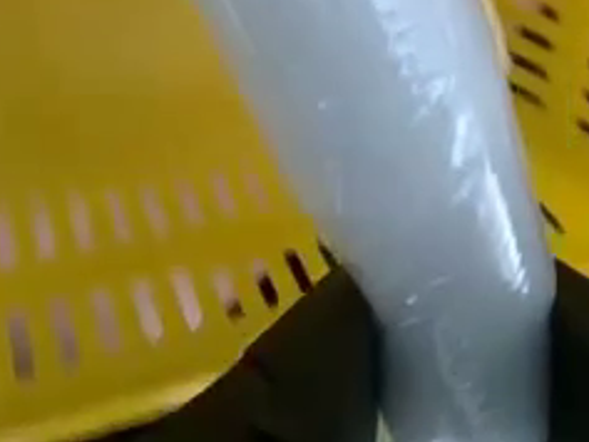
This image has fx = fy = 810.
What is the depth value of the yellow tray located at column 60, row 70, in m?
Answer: 0.178
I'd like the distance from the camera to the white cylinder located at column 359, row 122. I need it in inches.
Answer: 3.1
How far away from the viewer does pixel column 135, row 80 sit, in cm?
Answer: 18.6
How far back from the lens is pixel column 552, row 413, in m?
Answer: 0.089
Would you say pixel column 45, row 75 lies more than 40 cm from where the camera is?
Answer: No.
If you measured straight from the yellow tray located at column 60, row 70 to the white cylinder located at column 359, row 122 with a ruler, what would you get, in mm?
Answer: 116
